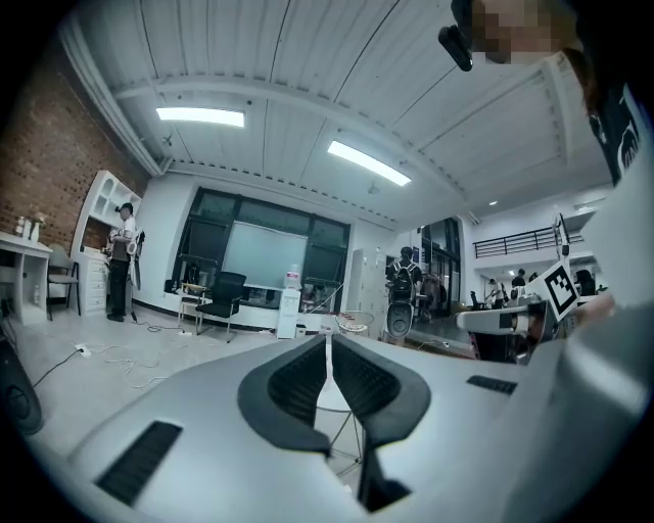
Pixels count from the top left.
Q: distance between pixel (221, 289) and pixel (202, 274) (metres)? 0.856 m
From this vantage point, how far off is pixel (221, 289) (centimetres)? 212.0 cm
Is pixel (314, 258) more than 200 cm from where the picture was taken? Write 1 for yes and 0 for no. 1
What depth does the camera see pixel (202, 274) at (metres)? 2.500 m
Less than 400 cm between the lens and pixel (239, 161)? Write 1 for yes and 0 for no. 1
